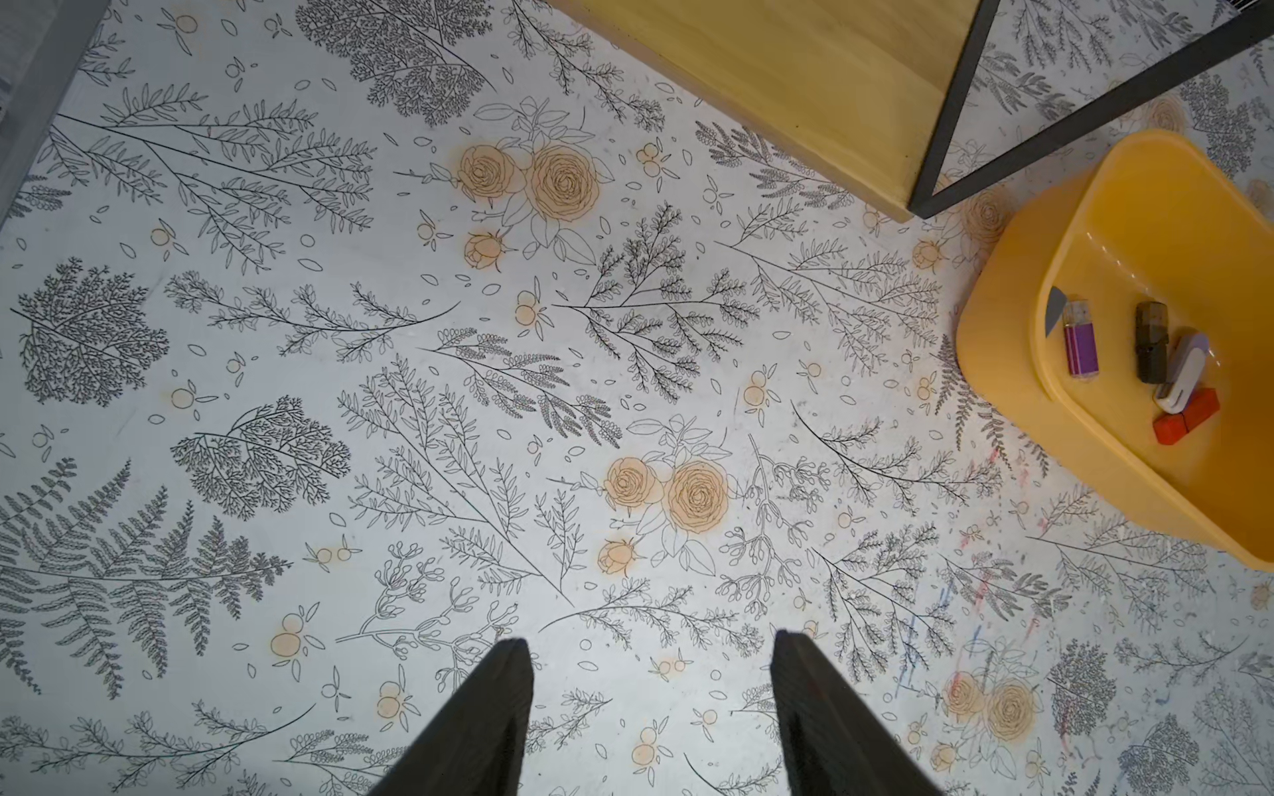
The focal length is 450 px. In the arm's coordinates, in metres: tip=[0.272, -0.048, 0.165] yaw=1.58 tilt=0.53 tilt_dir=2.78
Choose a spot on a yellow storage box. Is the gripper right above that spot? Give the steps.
Yellow storage box: at (1148, 230)
Spot straight below the gripper: (583, 502)
Offset right in the image ≈ 0.356 m
Offset up in the image ≈ 0.155 m
Image right, in the arm's axes = (cos(yaw), sin(yaw)) = (cos(1.58), sin(1.58)) = (-0.009, 1.000)
Image up, in the arm's axes = (-sin(yaw), cos(yaw)) = (-1.000, -0.009)
Move = offset right · image right + offset up · image up = 0.356 · (-0.009, 1.000) + 0.155 · (-1.000, -0.009) = (-0.158, 0.355) m
Target = tip + move = (0.272, -0.048) + (-0.158, 0.355) = (0.114, 0.307) m
Distance to move = √((-0.158)² + 0.355²) = 0.389 m
Lined up (within 0.02 m)? 0.389 ≥ 0.02, so no
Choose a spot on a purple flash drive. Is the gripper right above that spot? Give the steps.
Purple flash drive: at (1077, 322)
Spot straight below the gripper: (583, 502)
Offset right in the image ≈ 0.329 m
Offset up in the image ≈ 0.102 m
Image right, in the arm's axes = (cos(yaw), sin(yaw)) = (cos(1.58), sin(1.58)) = (-0.009, 1.000)
Image up, in the arm's axes = (-sin(yaw), cos(yaw)) = (-1.000, -0.009)
Move = offset right · image right + offset up · image up = 0.329 · (-0.009, 1.000) + 0.102 · (-1.000, -0.009) = (-0.105, 0.328) m
Target = tip + move = (0.272, -0.048) + (-0.105, 0.328) = (0.167, 0.280) m
Distance to move = √((-0.105)² + 0.328²) = 0.344 m
Lined up (within 0.02 m)? 0.344 ≥ 0.02, so no
